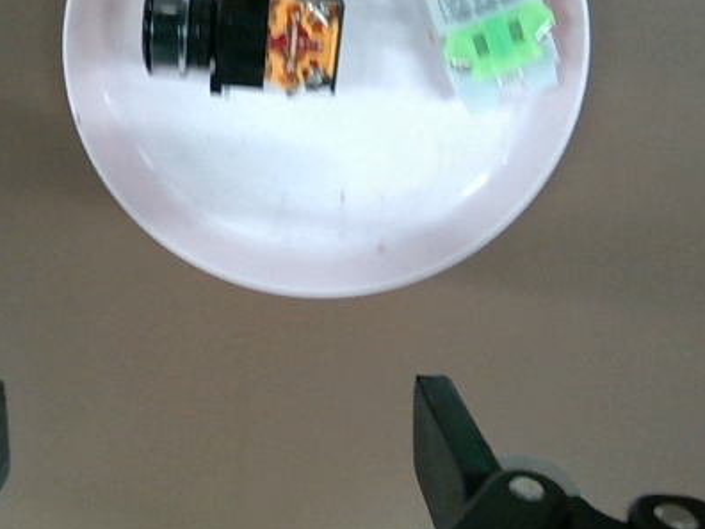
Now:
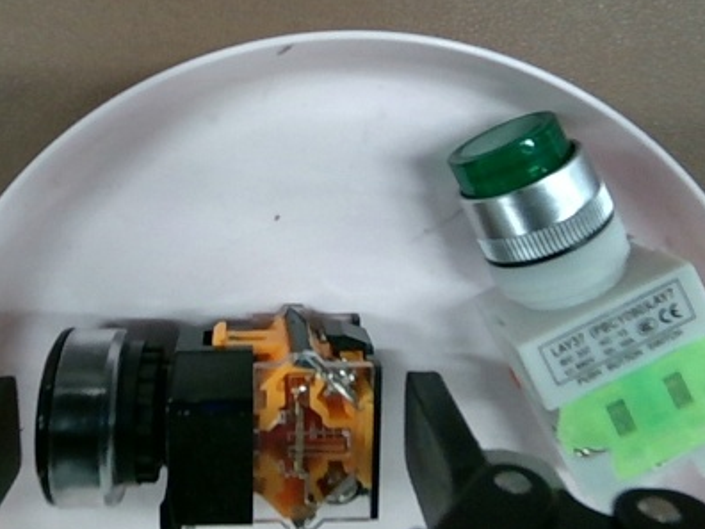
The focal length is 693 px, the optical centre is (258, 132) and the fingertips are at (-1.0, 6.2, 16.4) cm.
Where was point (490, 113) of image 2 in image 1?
out of view
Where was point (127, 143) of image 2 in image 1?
out of view
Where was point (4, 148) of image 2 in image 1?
out of view
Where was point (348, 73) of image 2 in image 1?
out of view
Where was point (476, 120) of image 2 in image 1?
out of view
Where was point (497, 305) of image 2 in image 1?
out of view
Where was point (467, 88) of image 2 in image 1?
out of view
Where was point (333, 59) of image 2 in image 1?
out of view
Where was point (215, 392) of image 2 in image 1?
[246, 11]
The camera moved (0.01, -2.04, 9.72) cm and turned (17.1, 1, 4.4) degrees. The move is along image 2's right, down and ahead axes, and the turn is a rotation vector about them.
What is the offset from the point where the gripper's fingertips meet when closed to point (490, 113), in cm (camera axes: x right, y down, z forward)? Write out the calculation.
Same point in image 1: out of view, so can't triangulate
Depth: about 14.8 cm
Right of the camera = (x - centre x) * depth / focal length = (490 - 258) * 14.8 / 693 = 5.0 cm
Down from the camera = (y - centre y) * depth / focal length = (113 - 132) * 14.8 / 693 = -0.4 cm
Offset = (right, down, depth) - fingertips = (5.0, -0.4, 14.8) - (-1.0, 6.2, 16.4) = (6.0, -6.6, -1.6) cm
Would closing now pinch that exact spot? no
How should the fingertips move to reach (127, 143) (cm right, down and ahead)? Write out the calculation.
Same point in image 1: out of view, so can't triangulate
Depth: about 15.0 cm
Right of the camera = (x - centre x) * depth / focal length = (127 - 258) * 15.0 / 693 = -2.8 cm
Down from the camera = (y - centre y) * depth / focal length = (143 - 132) * 15.0 / 693 = 0.2 cm
Offset = (right, down, depth) - fingertips = (-2.8, 0.2, 15.0) - (-1.0, 6.2, 16.4) = (-1.8, -6.0, -1.4) cm
Would closing now pinch that exact spot? no
